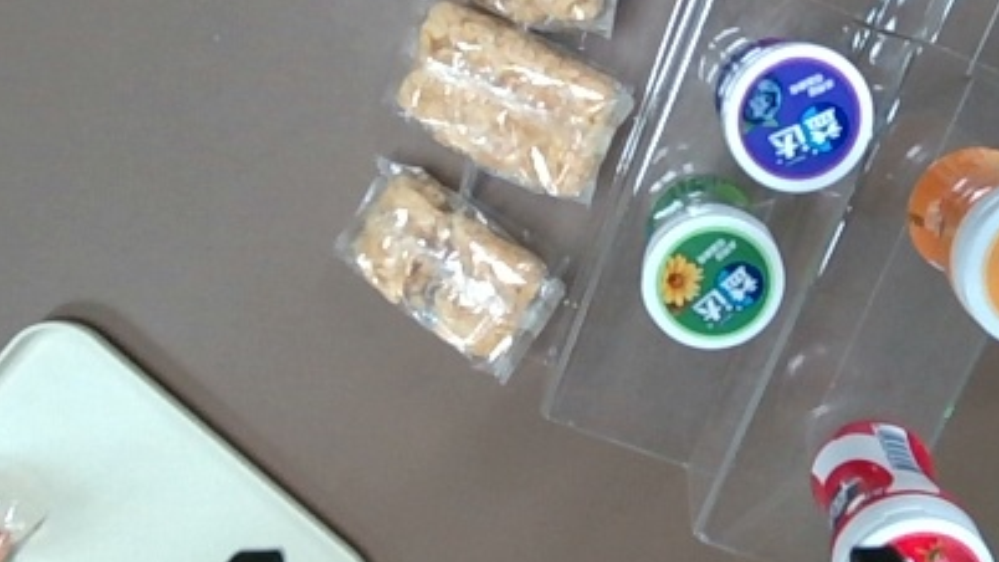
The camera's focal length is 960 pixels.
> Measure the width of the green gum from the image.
Around 5.2 cm
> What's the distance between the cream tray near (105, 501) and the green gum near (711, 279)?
Around 45.1 cm
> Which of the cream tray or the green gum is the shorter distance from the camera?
The green gum
